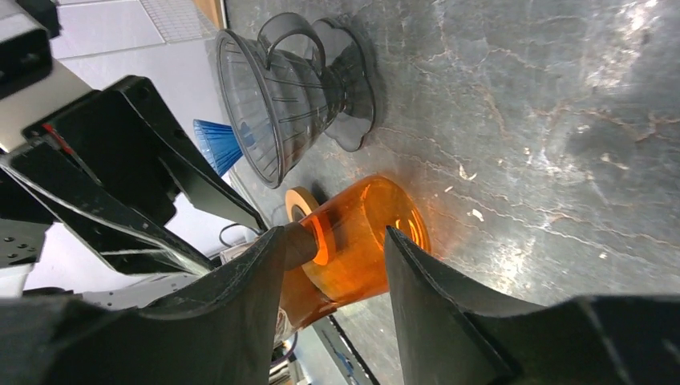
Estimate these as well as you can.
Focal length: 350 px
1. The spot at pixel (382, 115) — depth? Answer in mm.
241 millimeters
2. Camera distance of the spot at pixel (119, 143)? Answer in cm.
22.0 centimeters
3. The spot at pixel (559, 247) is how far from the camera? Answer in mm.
160 millimeters
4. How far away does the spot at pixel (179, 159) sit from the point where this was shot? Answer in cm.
23.1 centimeters
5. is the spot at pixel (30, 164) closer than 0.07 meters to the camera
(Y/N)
N
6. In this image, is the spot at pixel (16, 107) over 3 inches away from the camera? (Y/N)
Y
